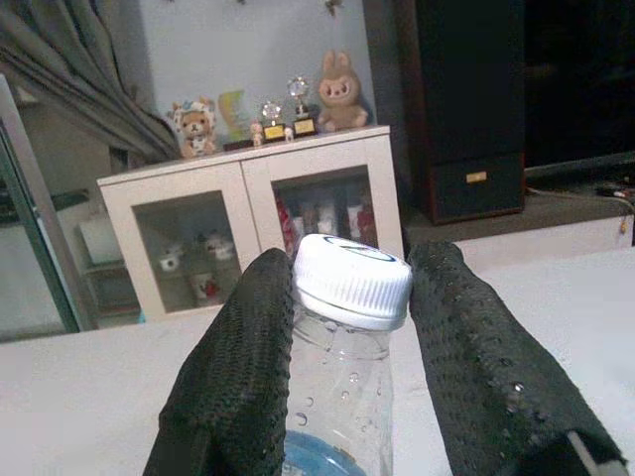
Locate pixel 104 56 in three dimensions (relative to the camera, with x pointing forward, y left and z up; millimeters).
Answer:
(1066, 578, 493)

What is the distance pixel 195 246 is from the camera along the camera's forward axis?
106.8 centimetres

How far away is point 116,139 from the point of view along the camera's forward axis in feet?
3.841

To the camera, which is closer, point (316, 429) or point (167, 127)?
point (316, 429)

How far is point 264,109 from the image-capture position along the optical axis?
1154 millimetres

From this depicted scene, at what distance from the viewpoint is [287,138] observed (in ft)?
3.740

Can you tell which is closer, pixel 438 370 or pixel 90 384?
pixel 438 370

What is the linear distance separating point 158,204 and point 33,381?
2.044 feet

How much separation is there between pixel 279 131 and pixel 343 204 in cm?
30.3

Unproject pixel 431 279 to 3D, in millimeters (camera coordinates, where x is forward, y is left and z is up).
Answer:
(86, -24, -8)

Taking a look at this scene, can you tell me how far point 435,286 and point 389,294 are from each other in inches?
0.51

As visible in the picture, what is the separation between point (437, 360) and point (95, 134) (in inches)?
51.69

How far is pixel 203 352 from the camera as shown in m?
0.065

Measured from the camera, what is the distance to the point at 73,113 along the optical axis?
1.129m

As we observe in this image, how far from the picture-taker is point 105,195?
95.0 centimetres

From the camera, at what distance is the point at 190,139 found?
3.730 feet

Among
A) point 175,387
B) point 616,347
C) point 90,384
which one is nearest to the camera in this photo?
point 175,387

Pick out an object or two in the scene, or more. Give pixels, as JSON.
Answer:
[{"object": "clear plastic bottle", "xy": [343, 372]}]
